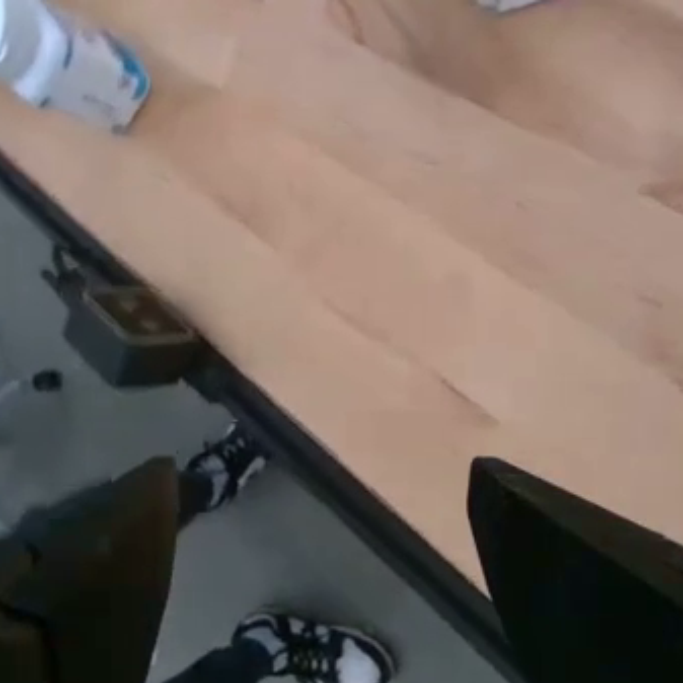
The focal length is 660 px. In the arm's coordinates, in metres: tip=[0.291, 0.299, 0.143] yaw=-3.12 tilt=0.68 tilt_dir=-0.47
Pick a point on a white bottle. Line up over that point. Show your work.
White bottle: pixel (23, 43)
Where the gripper would land: (551, 398)
Error right in the image: about -0.207 m
Error up in the image: about 0.151 m
Image right, in the arm's axes = (cos(yaw), sin(yaw)) = (cos(-3.12), sin(-3.12)) = (-1.000, -0.022)
Image up, in the arm's axes = (-sin(yaw), cos(yaw)) = (0.022, -1.000)
Move = error right * image right + error up * image up = -0.207 * (-1.000, -0.022) + 0.151 * (0.022, -1.000) = (0.210, -0.146) m
Target = tip + move = (0.291, 0.299) + (0.210, -0.146) = (0.501, 0.153) m
Distance to move = sqrt(0.210^2 + (-0.146)^2) = 0.256 m
Lined up before the move (within 0.02 m)? 0.256 >= 0.02, so no
